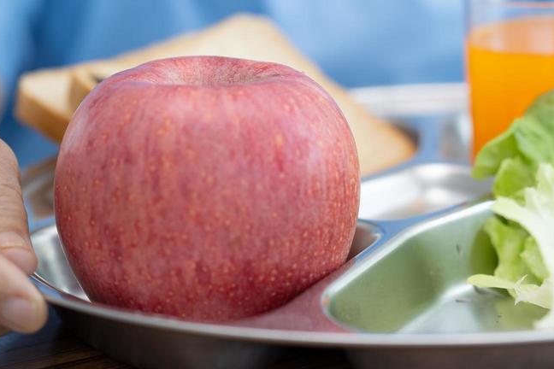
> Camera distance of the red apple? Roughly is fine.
Around 442 millimeters.
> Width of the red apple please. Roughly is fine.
Around 81 millimeters.
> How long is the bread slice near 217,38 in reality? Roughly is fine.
Around 143 millimeters.
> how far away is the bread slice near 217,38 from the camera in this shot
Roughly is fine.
Around 618 millimeters.
